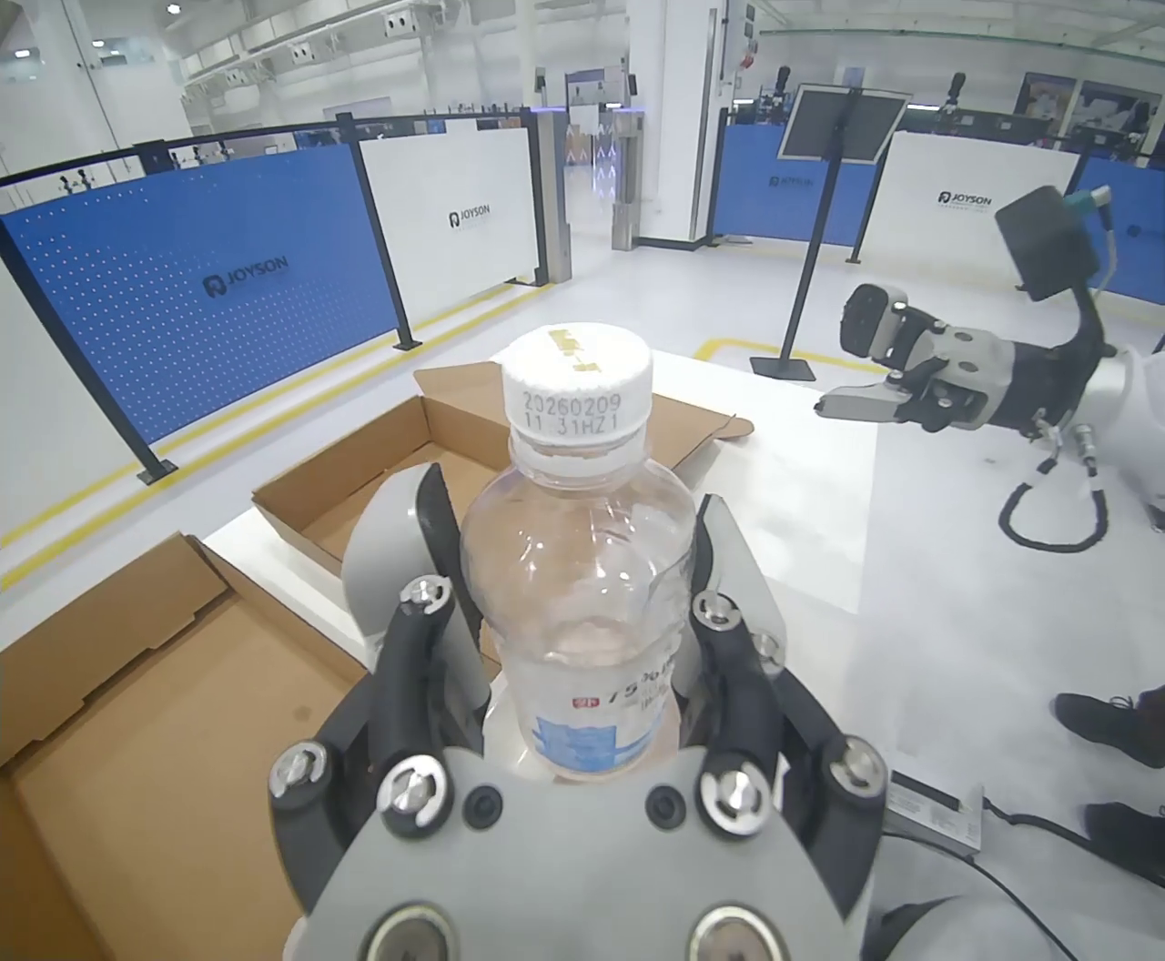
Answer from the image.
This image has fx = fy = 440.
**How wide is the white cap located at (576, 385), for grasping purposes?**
30 millimetres

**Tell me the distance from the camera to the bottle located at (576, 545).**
102 millimetres

